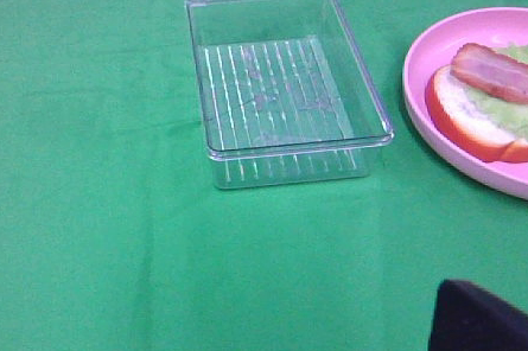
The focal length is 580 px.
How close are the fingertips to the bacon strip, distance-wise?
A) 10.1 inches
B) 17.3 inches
B
